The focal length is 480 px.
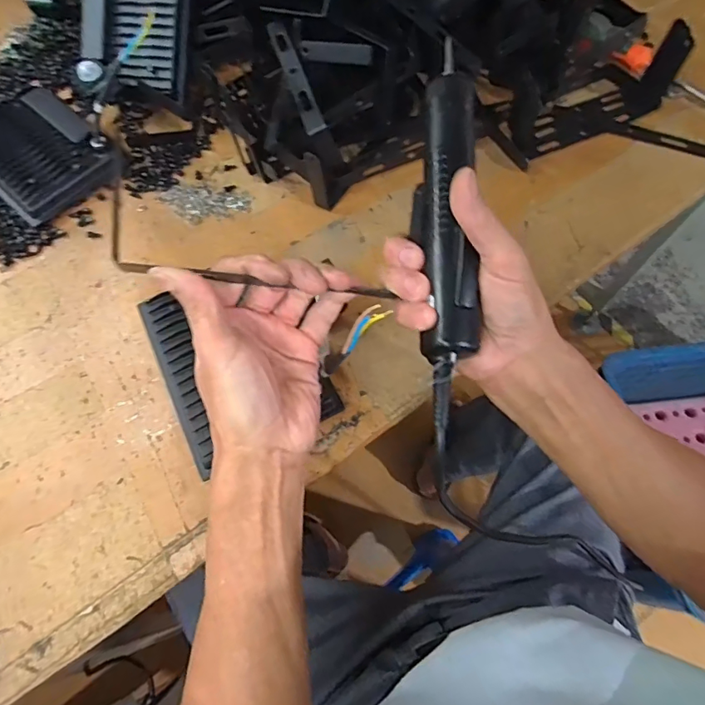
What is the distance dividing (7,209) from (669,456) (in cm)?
65.4

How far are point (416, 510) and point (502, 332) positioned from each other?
0.91 meters

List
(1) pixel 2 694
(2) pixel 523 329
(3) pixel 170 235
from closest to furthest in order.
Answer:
(2) pixel 523 329
(1) pixel 2 694
(3) pixel 170 235

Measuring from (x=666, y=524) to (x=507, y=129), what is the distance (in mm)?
429

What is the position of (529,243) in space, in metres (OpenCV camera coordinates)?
(0.179, -0.112, 0.481)

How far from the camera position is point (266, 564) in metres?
0.29

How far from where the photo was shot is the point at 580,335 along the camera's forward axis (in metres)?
1.26

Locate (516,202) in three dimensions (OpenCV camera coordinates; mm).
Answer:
(170, -157, 491)

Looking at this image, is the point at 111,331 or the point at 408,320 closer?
the point at 408,320

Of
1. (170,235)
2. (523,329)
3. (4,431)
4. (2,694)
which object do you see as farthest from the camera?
(170,235)

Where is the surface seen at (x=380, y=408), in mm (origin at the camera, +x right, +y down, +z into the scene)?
(24, 47, 416)

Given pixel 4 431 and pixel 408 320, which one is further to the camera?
pixel 4 431

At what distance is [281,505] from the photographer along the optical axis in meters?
0.29

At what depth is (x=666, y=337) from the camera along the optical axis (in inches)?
49.82

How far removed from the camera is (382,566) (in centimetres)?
110.7

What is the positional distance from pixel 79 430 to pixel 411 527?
853mm

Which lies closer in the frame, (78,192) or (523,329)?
(523,329)

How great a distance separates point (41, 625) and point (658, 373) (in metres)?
1.12

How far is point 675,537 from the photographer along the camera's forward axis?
0.33 metres

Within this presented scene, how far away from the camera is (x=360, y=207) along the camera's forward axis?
0.51m

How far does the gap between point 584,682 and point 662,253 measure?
1.33m

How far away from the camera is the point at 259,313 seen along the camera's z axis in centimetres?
30.3

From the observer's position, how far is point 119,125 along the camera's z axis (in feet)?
1.83
